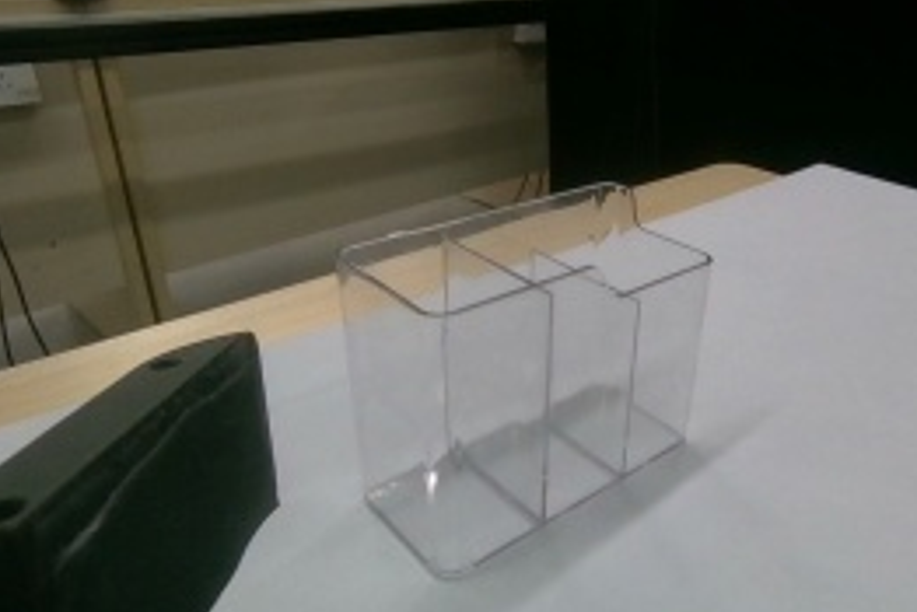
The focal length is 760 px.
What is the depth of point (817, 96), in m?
1.488
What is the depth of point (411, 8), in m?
1.193
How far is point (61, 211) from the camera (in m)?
1.267
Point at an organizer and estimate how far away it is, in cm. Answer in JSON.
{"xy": [530, 368], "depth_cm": 23.6}
